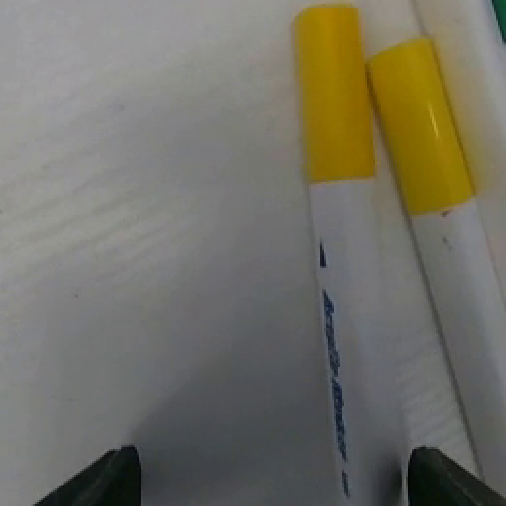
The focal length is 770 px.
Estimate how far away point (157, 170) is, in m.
0.14
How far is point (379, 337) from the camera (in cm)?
15.3
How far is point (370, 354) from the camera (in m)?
0.15
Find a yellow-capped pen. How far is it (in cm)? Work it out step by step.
Position in the image: (430, 168)
Edge pixels: (432, 296), (498, 277)
Size in the image = sqrt((498 - 432)^2 + (296 - 277)^2) = 69 px
True size: about 1.3 cm
Depth = focal length * true size / size in the image = 770 * 1.3 / 69 = 14.5 cm
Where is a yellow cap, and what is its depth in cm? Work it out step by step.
Position in the image: (327, 28)
Edge pixels: (326, 4), (342, 179)
Size in the image = sqrt((342 - 326)^2 + (179 - 4)^2) = 176 px
True size: about 3.1 cm
Depth = focal length * true size / size in the image = 770 * 3.1 / 176 = 13.6 cm
